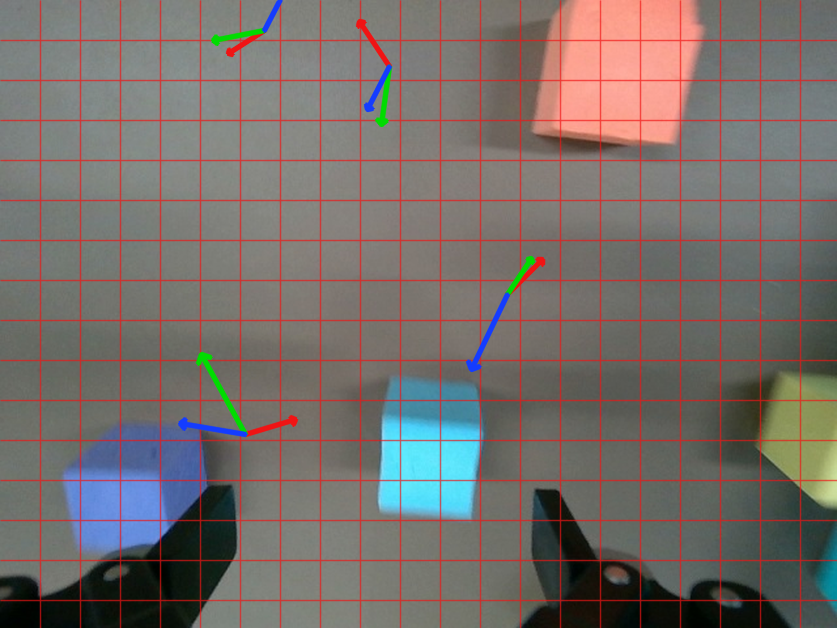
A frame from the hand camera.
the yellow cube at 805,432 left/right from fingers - right by 25.3 centimeters
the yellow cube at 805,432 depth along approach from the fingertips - 14.6 centimeters
